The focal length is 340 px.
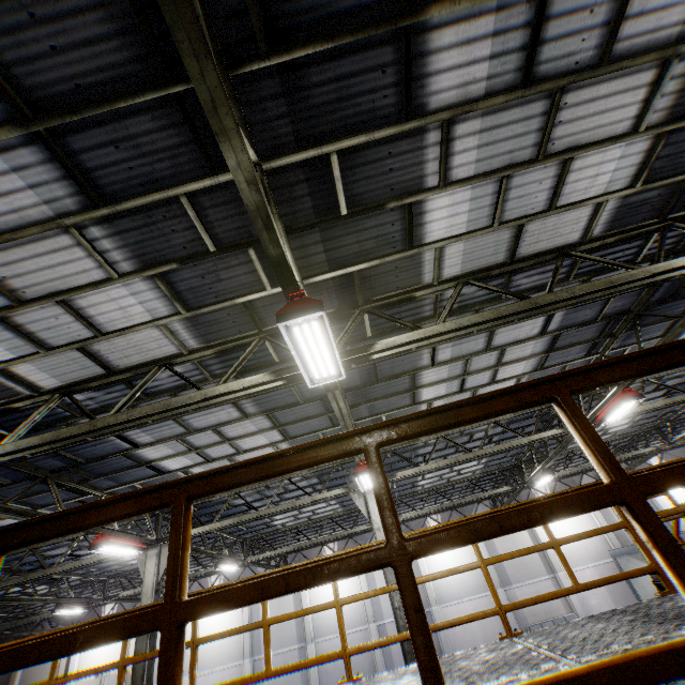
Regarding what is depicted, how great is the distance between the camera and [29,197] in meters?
3.89

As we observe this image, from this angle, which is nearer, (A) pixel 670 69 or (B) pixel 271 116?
(B) pixel 271 116

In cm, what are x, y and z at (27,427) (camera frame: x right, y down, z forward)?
(-550, 148, 598)

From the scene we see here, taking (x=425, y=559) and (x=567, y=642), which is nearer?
(x=567, y=642)

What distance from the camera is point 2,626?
17828 mm

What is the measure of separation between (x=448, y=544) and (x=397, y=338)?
4.41 meters

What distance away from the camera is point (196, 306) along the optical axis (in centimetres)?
560

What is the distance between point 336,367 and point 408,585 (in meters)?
3.80

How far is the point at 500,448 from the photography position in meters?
11.6

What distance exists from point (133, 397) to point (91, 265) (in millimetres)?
2422

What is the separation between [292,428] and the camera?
382 inches

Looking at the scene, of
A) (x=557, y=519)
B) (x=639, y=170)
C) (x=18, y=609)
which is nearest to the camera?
(x=557, y=519)

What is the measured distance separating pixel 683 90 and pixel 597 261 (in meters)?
2.42

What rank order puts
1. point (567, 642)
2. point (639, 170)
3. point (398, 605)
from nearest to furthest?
1. point (567, 642)
2. point (639, 170)
3. point (398, 605)

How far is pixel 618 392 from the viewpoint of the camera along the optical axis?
976 centimetres

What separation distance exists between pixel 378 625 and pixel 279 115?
26.7m

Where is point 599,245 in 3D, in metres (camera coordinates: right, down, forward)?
(4.71, -1.77, 6.27)

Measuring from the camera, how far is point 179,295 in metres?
5.37

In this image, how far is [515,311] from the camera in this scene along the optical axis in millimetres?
5586

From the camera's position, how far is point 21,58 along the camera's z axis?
3039 millimetres

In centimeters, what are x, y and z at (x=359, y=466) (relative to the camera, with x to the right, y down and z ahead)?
(46, 344, 953)

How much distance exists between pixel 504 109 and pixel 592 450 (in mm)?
4403

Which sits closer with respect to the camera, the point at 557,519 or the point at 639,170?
the point at 557,519
